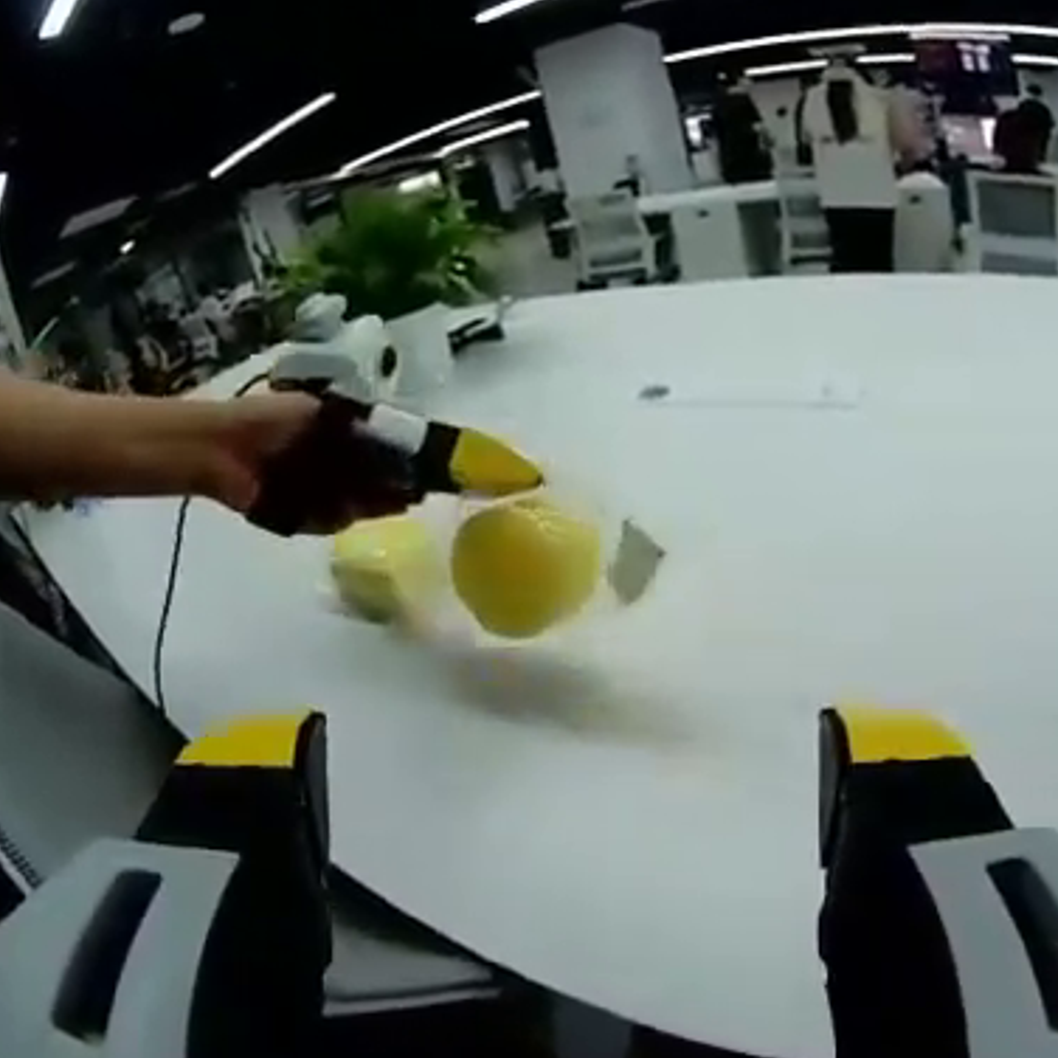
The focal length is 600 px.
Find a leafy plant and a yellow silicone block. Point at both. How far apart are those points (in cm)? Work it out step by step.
Leafy plant: at (400, 254), depth: about 84.8 cm
Yellow silicone block: at (524, 552), depth: about 30.7 cm
Difference in the image plane: about 42.8 cm
Depth difference = 84.8 - 30.7 = 54.1 cm
Distance = sqrt(difference in the image plane^2 + depth difference^2) = sqrt(42.8^2 + 54.1^2) = 69.0 cm
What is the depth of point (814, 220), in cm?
268.6
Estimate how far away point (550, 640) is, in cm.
38.2
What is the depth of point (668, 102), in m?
5.004
